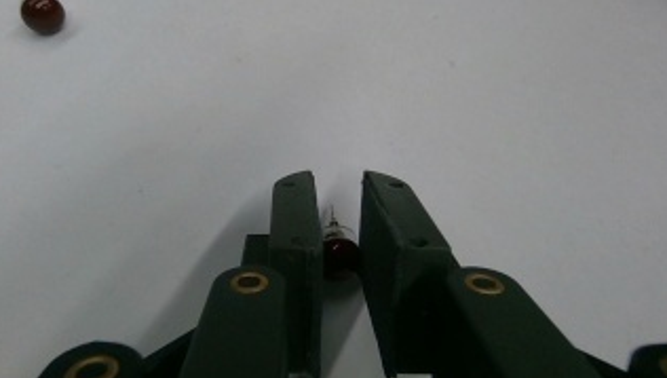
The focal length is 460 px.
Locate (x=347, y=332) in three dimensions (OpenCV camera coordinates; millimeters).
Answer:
(3, 33, 107)

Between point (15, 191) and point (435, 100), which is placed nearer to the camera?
point (15, 191)

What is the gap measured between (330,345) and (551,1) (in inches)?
6.19

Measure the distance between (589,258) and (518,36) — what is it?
0.083 m

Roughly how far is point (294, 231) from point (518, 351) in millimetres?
38

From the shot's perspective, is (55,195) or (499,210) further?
(499,210)

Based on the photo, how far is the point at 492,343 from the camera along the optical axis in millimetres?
60

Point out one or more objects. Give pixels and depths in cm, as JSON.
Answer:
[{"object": "white table", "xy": [535, 87], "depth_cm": 15.8}, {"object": "small dark red bead", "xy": [340, 252], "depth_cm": 9.4}]

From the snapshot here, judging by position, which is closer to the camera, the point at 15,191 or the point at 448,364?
the point at 448,364

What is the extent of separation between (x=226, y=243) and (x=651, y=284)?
0.372 ft

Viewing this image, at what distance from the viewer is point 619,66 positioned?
170mm

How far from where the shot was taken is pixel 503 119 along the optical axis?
149 millimetres

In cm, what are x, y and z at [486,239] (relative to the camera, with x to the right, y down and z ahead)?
(4.1, 1.4, 12.7)

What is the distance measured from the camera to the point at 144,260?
0.351ft

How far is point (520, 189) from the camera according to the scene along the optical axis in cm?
13.7

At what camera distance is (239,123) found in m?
0.130

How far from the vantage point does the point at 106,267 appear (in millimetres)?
104

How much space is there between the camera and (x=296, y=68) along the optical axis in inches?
5.64
